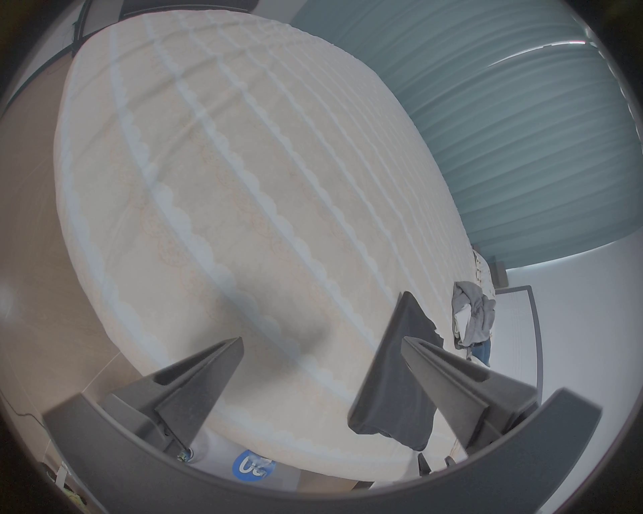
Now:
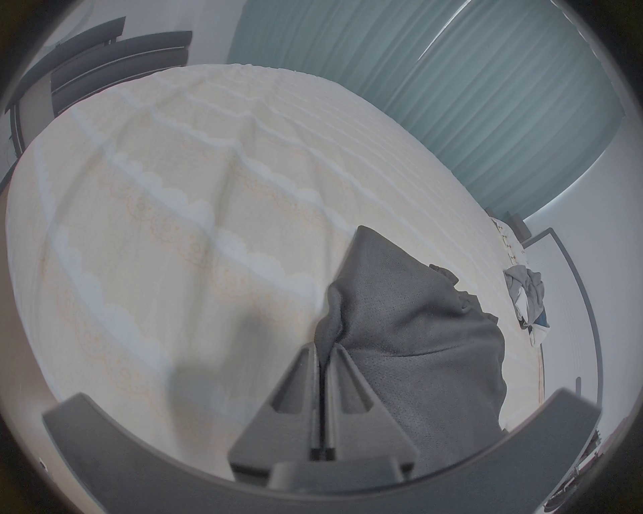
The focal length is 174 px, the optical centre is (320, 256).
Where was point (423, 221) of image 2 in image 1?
[346, 152]
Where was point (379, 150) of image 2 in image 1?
[348, 107]
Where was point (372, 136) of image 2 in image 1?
[354, 101]
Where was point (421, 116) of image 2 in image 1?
[442, 133]
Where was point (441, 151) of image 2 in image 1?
[449, 172]
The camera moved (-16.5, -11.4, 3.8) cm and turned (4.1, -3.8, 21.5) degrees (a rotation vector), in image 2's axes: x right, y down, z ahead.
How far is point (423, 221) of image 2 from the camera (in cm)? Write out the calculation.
In image 1: (346, 152)
Lens distortion: too large to triangulate
Depth ≈ 24.8 cm
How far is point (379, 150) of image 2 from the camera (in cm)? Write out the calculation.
In image 1: (348, 107)
Lens distortion: too large to triangulate
Depth ≈ 31.6 cm
